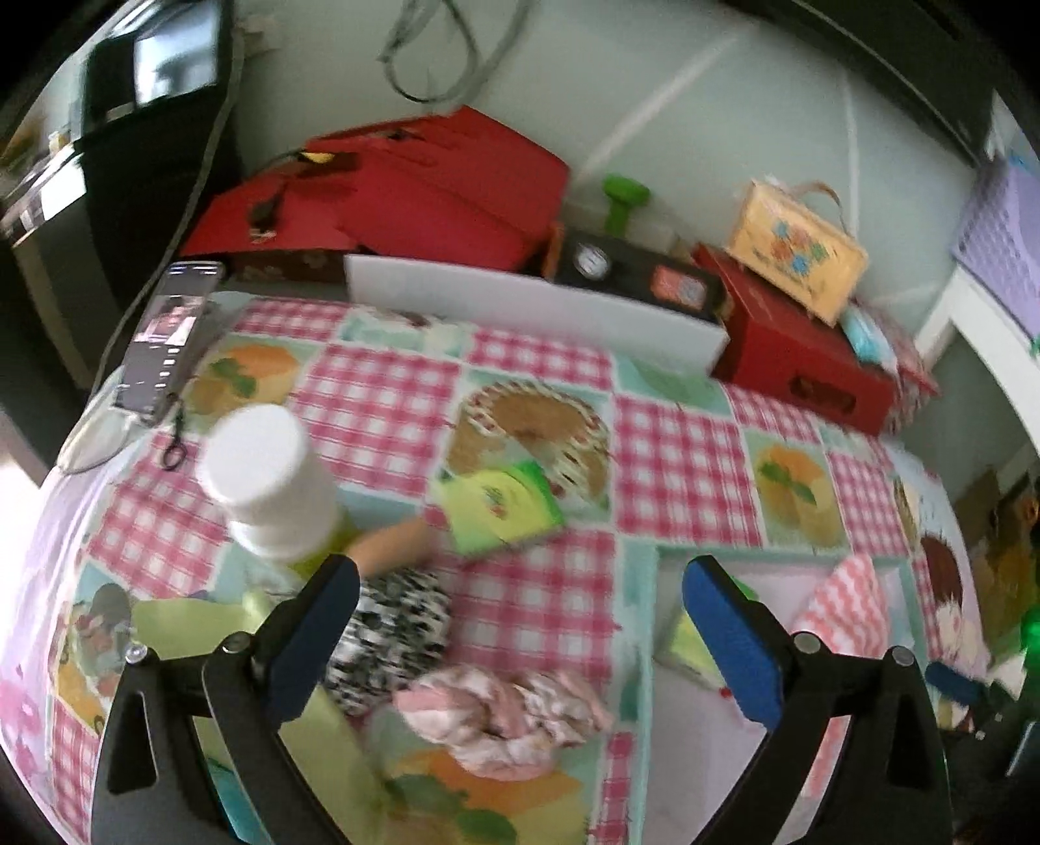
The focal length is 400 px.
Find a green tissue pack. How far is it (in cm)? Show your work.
Position in the image: (497, 511)
Endpoints: (446, 520), (550, 489)
Size in pixels = √((550 - 446)² + (520 - 489)²) = 109 px
Physical size ≈ 6.3 cm
Depth = focal length × physical size / size in pixels = 400 × 6.3 / 109 = 23.1 cm
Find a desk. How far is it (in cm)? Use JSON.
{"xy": [383, 403], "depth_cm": 28.3}
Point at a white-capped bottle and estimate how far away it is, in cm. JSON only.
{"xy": [273, 481], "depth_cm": 12.7}
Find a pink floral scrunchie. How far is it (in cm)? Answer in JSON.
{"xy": [504, 715], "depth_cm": 15.1}
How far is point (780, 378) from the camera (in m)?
0.42
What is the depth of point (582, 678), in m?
0.18
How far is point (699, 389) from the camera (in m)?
0.35
